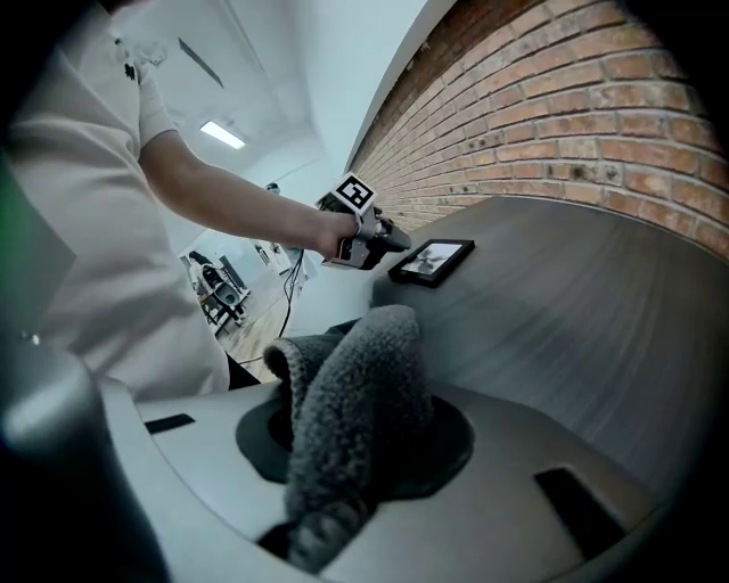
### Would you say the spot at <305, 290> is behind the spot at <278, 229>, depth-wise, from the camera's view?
Yes

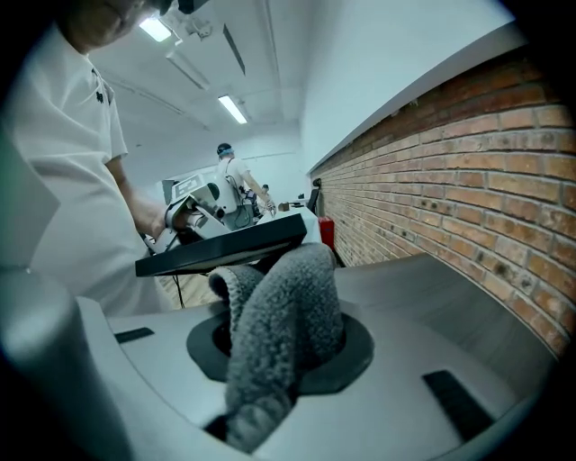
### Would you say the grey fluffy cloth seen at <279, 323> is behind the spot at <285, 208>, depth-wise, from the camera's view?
No

